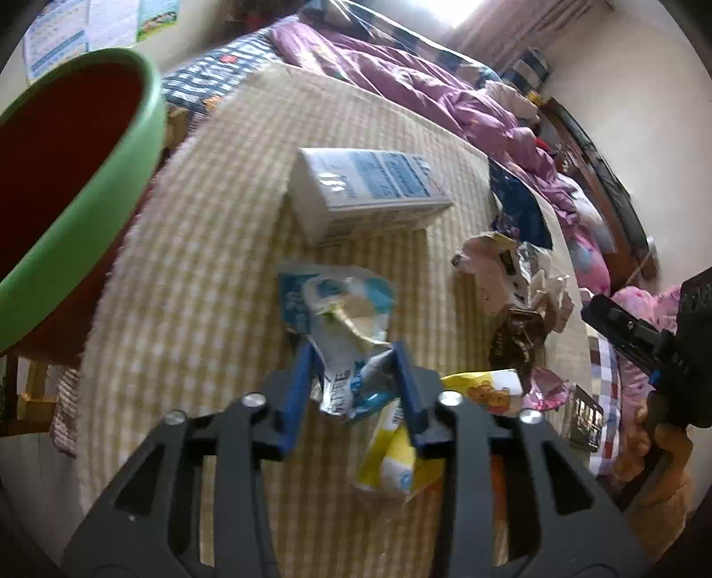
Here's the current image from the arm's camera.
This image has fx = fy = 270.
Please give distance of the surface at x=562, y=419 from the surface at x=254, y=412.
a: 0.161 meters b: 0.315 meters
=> b: 0.315 meters
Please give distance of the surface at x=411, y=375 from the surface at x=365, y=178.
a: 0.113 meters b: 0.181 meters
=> a: 0.113 meters
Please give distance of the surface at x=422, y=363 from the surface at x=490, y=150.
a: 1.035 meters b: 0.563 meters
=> a: 1.035 meters
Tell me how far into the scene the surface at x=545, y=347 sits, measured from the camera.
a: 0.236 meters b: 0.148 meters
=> a: 0.236 meters
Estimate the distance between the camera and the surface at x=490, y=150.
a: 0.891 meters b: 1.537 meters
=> a: 0.891 meters
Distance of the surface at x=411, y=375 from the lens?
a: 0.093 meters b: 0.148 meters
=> a: 0.093 meters
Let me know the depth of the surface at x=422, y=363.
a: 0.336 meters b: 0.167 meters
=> b: 0.167 meters
